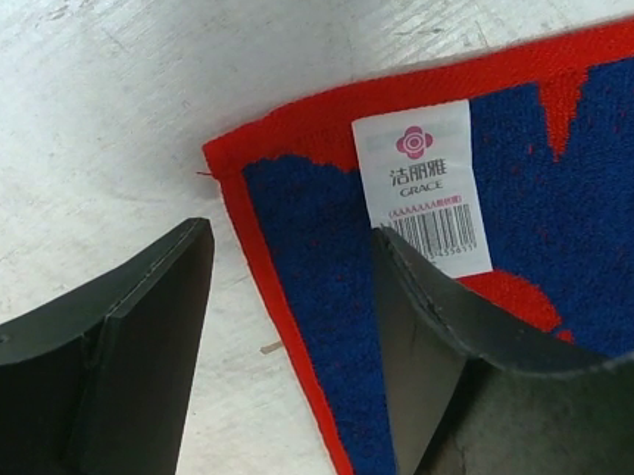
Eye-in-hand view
Need the left-right offset of the towel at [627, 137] wrt the fingertips. [centimeters] Use a full sentence.
=> Lining my fingers up with the towel takes a sideways move of 9.1 cm to the right.
Is the closest approach of the TCP's axis to the white label within 1.6 cm?
=> Nope.
How far forward must the end effector still travel before its fingertips come level with the white label in centimeters? Use a full sentence.
=> The remaining forward travel before the fingers are even with the white label is 2.1 cm.
